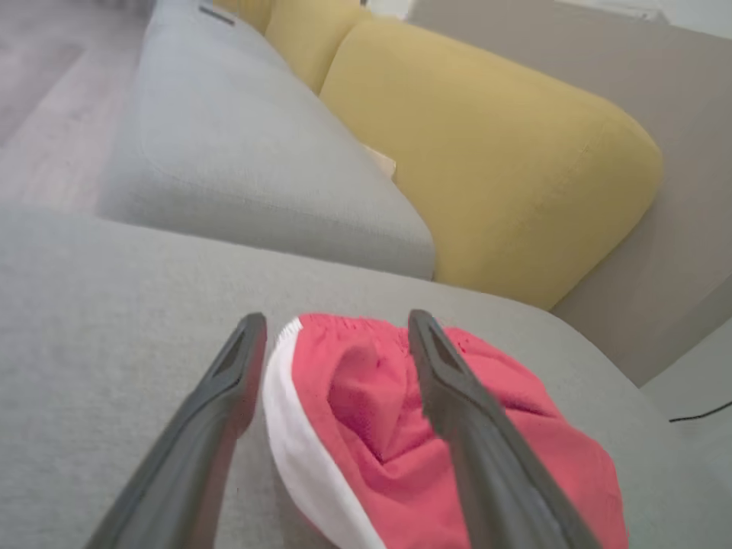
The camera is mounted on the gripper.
<question>Is the garment at <396, 427> nearer to the camera than the point at <582, 481>, or the other way round?</question>
<answer>The garment at <396, 427></answer>
<question>Can you tell how far the yellow cushion at <495, 153> is from the camera? (Unit: centimetres)</question>
<answer>73.3 cm</answer>
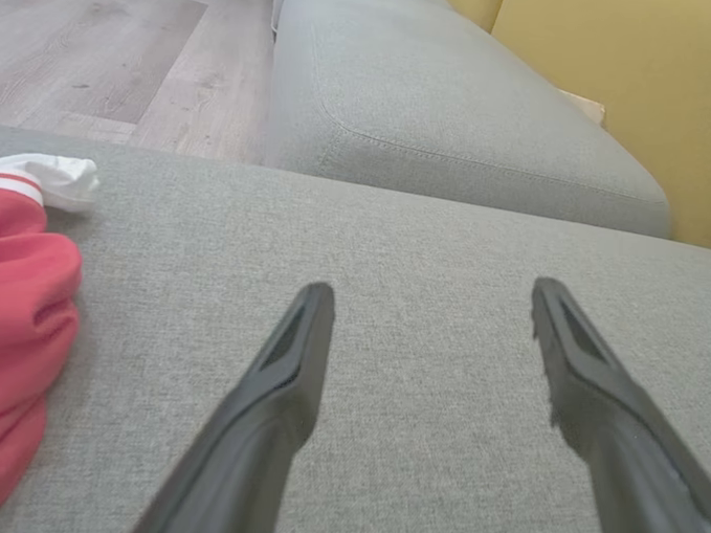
<question>Is the point at <208, 372> nearer to the camera than the yellow backrest at <703, 63>, or the other way round?</question>
<answer>The point at <208, 372></answer>
<question>Can you tell how far the point at <463, 234> is from the camera? (Unit: centimetres)</question>
<answer>35.5 cm</answer>
